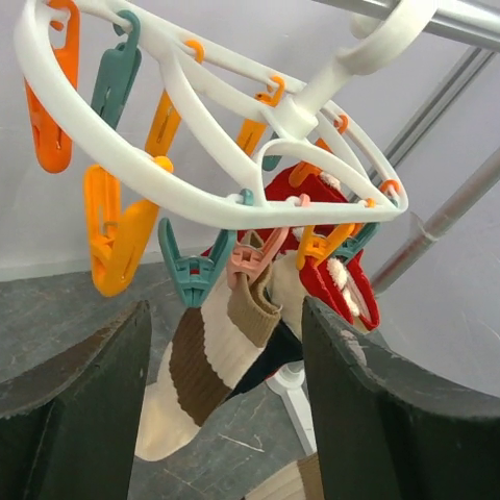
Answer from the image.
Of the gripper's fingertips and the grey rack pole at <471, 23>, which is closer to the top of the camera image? The grey rack pole at <471, 23>
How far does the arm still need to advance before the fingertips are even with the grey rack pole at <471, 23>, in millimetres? Around 151mm
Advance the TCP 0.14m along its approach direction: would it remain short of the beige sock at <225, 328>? No
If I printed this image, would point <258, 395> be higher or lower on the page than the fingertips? Lower
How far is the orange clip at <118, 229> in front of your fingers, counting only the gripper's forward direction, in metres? Around 0.032m
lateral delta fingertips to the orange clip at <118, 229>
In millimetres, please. 40mm to the left
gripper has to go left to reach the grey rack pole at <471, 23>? No
